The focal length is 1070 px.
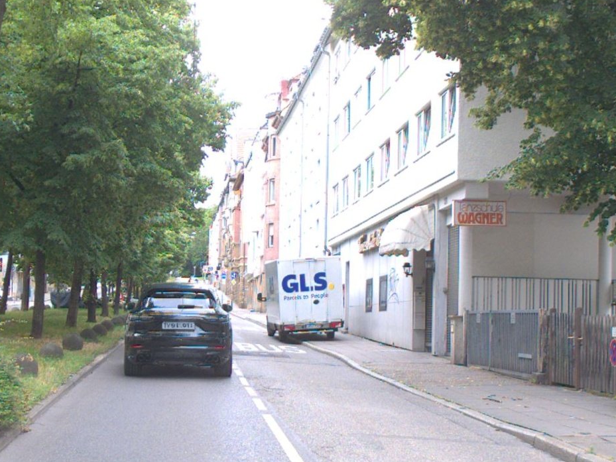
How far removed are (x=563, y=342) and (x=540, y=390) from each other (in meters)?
1.01

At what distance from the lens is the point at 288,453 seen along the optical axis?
10.3 meters

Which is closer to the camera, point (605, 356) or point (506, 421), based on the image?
point (506, 421)

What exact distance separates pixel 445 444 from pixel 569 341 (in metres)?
8.22

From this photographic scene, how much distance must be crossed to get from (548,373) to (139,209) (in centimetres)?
1358

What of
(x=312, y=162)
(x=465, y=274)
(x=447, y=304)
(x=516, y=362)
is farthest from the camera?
(x=312, y=162)

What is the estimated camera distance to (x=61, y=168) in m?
23.9

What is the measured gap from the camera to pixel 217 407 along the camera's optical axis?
14.5 m

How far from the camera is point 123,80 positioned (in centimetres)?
2211

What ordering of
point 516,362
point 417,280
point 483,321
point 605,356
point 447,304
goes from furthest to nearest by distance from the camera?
point 417,280, point 447,304, point 483,321, point 516,362, point 605,356

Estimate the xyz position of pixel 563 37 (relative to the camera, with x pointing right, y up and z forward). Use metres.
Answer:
(4.32, 3.13, 18.86)

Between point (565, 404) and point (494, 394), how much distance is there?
7.74 feet

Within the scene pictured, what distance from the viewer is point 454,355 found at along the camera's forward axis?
1030 inches

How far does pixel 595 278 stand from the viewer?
1121 inches

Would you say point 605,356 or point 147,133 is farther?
point 147,133

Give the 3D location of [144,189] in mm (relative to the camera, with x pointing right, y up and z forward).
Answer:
(-4134, 994, 27019)

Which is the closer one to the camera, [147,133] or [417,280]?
[147,133]

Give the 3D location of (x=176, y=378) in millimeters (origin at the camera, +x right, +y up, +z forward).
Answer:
(-2485, -2662, 20100)

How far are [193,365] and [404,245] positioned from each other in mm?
10981

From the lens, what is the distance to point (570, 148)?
1906cm

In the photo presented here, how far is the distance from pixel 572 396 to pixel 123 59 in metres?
11.2

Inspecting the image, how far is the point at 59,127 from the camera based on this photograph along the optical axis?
77.3ft

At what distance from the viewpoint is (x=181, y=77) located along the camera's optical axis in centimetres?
2898
